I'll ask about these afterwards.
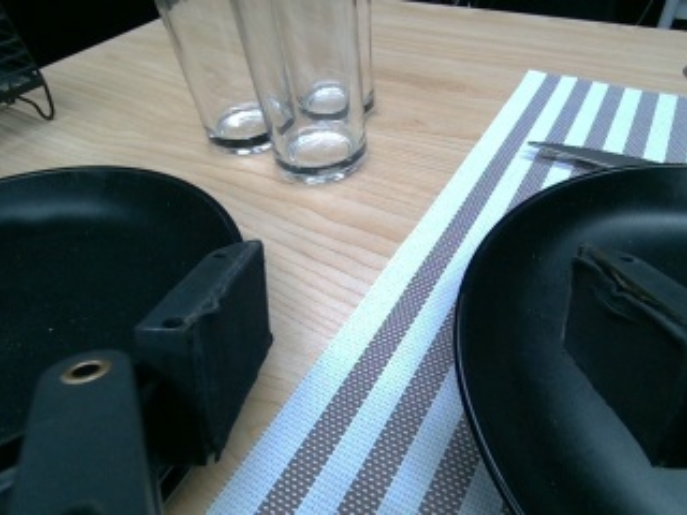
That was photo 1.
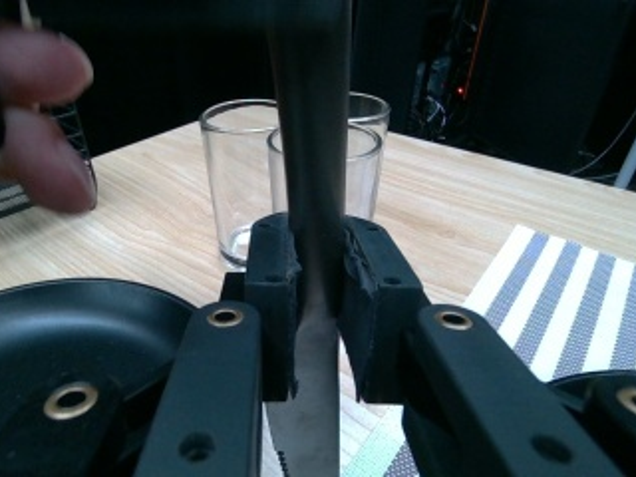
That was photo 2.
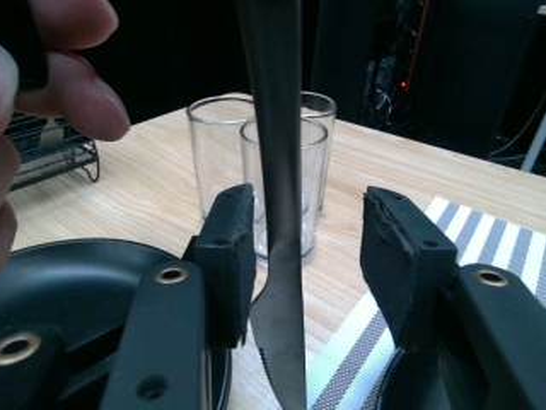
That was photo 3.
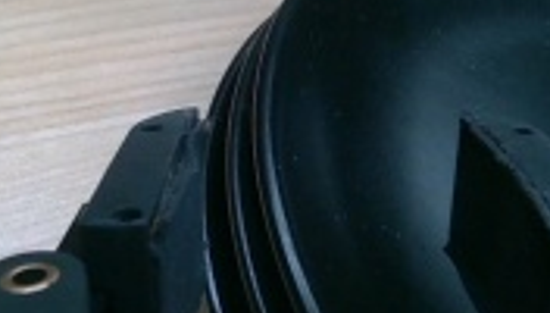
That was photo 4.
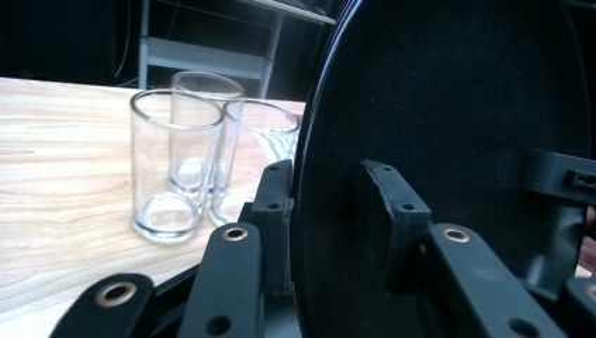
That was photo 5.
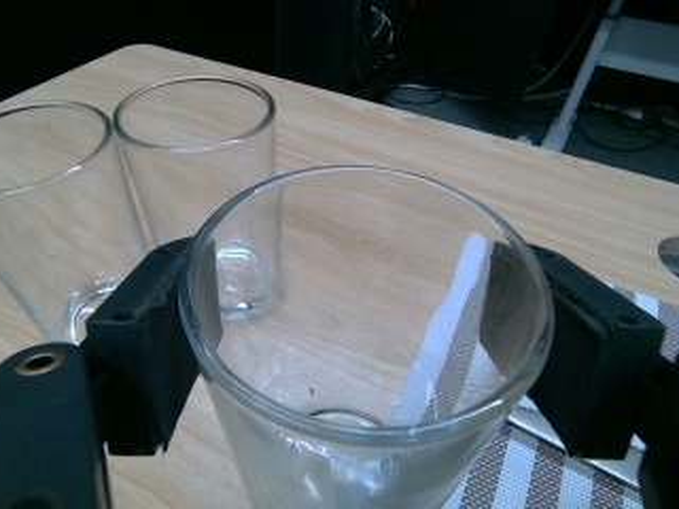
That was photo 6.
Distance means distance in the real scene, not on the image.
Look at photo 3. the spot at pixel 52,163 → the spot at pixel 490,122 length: 156.0 centimetres.
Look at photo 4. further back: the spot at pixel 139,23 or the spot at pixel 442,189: The spot at pixel 139,23.
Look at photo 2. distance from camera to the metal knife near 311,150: 7.4 centimetres.
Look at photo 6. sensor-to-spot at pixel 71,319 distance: 18.2 centimetres.
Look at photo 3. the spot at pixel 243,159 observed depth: 27.0 centimetres.
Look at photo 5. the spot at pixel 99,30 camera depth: 133.2 centimetres.
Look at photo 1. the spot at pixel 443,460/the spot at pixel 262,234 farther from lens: The spot at pixel 262,234.
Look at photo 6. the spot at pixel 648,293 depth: 26.9 centimetres.
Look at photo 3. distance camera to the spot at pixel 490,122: 146.0 centimetres.
